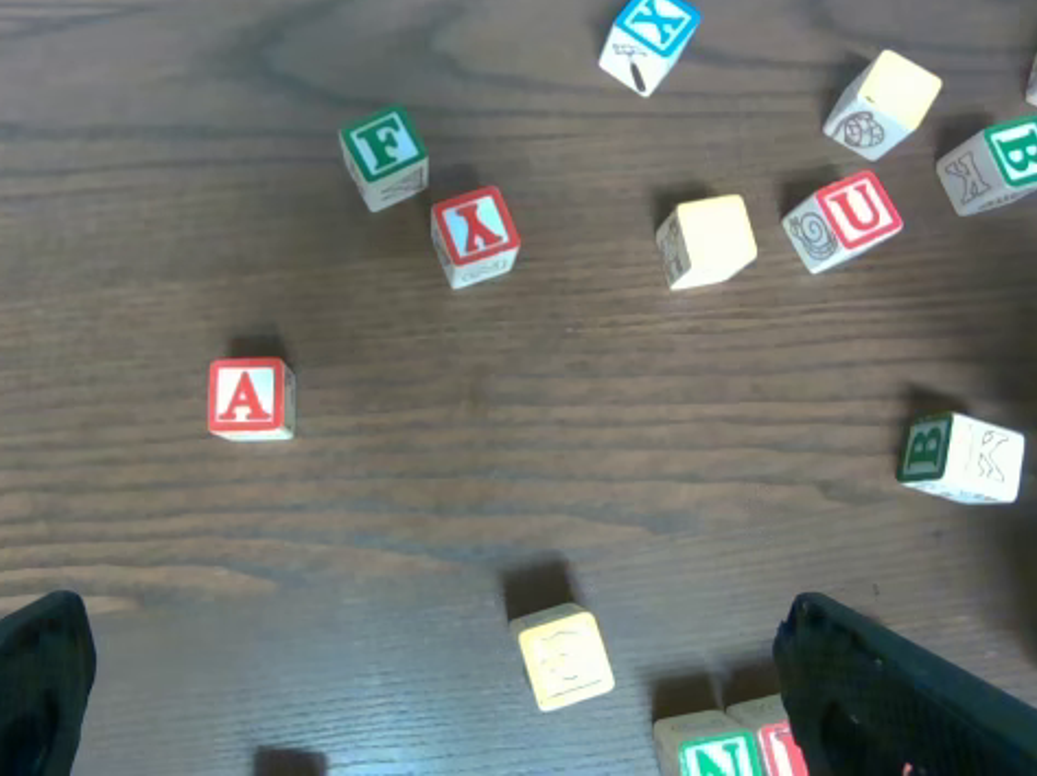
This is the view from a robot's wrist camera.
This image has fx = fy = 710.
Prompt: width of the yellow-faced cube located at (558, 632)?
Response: ~31 mm

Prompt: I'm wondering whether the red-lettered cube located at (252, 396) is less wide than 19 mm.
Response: No

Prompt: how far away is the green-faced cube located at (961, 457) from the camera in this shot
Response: ~285 mm

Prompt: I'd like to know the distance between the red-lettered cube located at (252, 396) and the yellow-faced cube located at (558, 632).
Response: ~151 mm

